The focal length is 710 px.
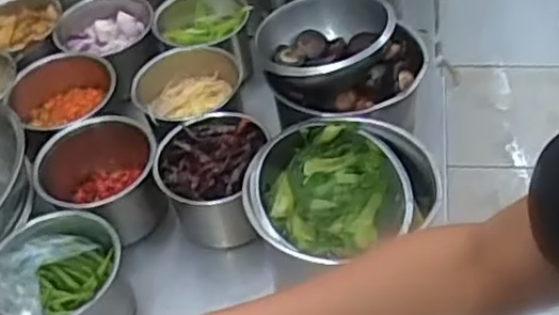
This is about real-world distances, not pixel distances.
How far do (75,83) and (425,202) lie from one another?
1.445 ft

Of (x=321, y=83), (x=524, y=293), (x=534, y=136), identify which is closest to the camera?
(x=524, y=293)

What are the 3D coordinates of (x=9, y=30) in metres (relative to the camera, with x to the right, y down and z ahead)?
(-0.340, -0.161, 0.931)

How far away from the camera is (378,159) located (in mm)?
710

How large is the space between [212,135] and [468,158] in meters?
1.197

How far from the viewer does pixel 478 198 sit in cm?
173.5

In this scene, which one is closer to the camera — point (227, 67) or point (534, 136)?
point (227, 67)

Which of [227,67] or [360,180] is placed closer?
[360,180]

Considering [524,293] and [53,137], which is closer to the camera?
[524,293]

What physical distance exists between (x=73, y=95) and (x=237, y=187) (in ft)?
0.933

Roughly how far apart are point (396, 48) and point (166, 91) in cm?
27.6

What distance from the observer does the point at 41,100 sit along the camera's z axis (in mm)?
880

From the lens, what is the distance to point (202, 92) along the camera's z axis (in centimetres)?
84.4

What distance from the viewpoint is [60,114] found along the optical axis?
2.845ft

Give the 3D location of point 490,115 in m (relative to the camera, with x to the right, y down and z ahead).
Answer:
(0.587, -0.116, 1.945)

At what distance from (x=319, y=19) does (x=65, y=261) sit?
1.184 feet

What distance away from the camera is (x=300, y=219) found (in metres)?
0.680

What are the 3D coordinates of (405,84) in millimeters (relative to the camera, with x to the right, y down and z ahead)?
(137, -79, 763)

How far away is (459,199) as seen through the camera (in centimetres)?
172.8

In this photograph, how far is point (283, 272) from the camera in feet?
2.444

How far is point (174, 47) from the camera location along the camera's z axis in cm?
85.3

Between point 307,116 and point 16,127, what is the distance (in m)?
0.300

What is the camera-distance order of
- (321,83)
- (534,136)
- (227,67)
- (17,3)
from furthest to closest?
(534,136)
(17,3)
(227,67)
(321,83)
